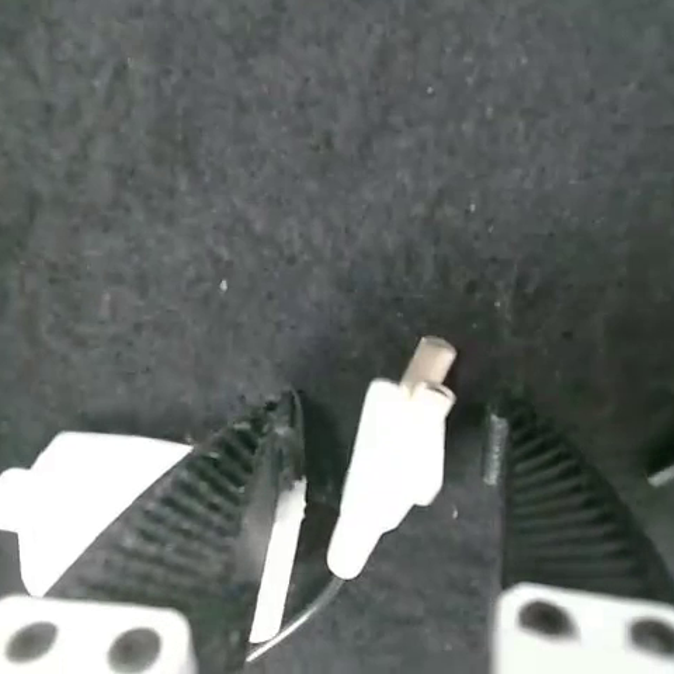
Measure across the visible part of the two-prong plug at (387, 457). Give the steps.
True span: about 1.6 cm
Edge pixels: (353, 450), (443, 471)
Span in the image = sqrt((443 - 353)^2 + (471 - 450)^2) = 92 px
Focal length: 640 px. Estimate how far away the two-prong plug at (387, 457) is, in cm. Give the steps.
Depth = focal length * true span / span in the image = 640 * 1.6 / 92 = 11.1 cm
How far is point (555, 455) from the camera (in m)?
0.104
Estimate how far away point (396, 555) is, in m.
0.133
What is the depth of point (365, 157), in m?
0.099
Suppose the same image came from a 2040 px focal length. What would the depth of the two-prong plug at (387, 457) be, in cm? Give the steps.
Depth = focal length * true span / span in the image = 2040 * 1.6 / 92 = 35.5 cm
